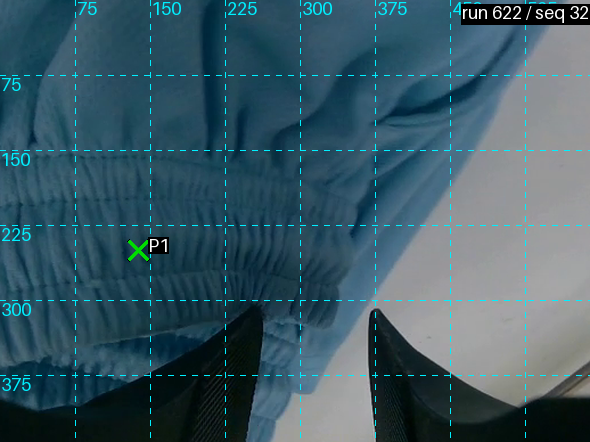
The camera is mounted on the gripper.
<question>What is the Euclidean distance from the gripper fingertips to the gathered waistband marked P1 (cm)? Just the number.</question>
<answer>5.9</answer>
